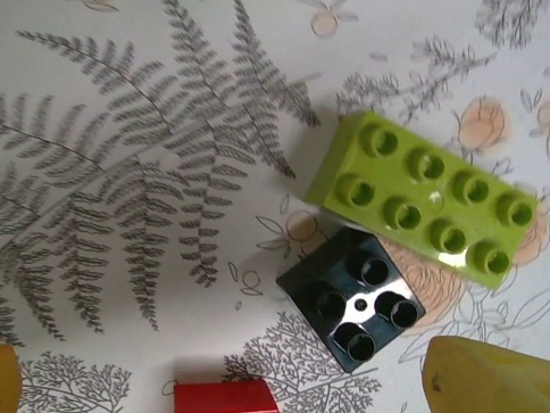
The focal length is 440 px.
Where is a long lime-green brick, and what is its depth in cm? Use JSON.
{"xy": [424, 200], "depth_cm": 13.3}
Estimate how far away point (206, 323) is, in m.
0.148
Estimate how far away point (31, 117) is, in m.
0.138
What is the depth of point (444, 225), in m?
0.131
